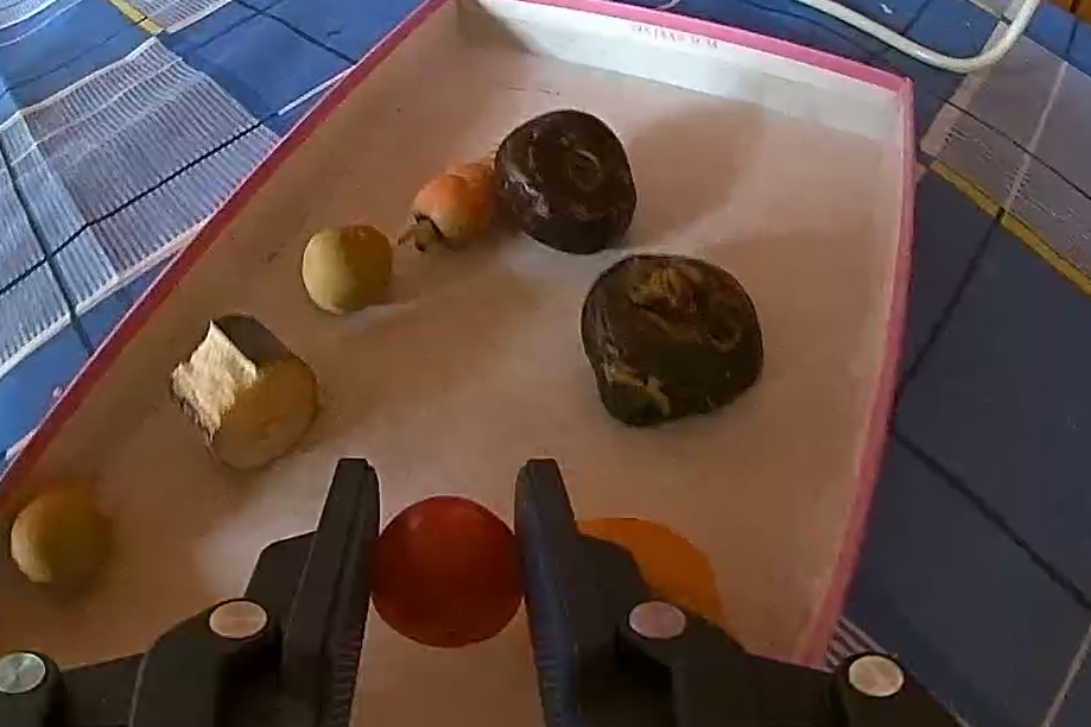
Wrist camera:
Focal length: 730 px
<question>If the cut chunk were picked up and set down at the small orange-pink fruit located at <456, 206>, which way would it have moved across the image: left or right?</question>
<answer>Right.</answer>
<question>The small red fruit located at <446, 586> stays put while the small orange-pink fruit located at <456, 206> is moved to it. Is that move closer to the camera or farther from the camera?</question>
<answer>Closer.</answer>
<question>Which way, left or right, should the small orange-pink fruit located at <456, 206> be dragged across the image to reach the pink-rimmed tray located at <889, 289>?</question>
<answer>Right.</answer>
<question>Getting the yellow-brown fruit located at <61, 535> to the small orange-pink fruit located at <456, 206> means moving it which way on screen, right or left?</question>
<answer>Right.</answer>
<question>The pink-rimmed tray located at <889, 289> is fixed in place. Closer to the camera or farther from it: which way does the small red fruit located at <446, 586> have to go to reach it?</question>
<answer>Farther.</answer>
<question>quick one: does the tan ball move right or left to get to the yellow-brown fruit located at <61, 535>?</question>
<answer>Left.</answer>
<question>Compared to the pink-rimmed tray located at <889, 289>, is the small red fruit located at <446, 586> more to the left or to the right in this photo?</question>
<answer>Left.</answer>
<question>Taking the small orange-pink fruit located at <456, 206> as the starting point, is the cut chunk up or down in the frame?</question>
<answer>Down.</answer>
